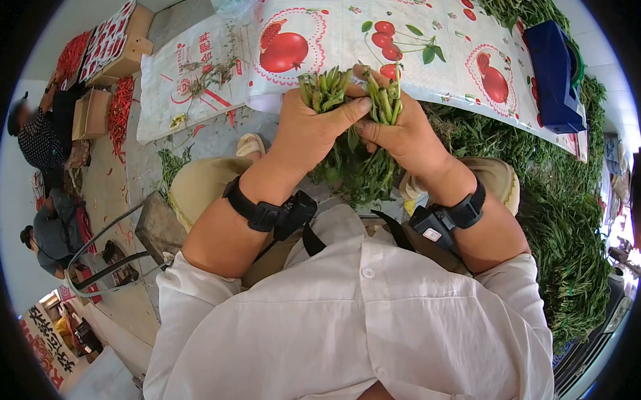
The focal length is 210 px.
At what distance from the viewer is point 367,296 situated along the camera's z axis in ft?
0.56

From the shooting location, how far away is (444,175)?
0.20 metres

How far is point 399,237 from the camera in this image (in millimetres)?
343

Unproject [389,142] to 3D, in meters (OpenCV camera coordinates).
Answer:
(0.067, -0.056, 0.195)

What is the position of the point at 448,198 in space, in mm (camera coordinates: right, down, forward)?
(144, -2, 209)

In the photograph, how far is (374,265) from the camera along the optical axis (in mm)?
198

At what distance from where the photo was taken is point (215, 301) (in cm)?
19.7

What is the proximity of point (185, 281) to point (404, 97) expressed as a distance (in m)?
0.30

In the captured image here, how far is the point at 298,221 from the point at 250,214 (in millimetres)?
68

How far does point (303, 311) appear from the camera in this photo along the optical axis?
0.543 feet

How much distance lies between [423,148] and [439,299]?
0.14 m

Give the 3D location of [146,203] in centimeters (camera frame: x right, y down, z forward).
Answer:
(-83.1, 1.5, 77.5)

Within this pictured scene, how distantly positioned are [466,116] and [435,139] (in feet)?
2.11

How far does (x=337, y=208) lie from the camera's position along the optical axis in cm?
43.4

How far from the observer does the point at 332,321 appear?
0.514ft

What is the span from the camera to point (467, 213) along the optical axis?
20.3cm
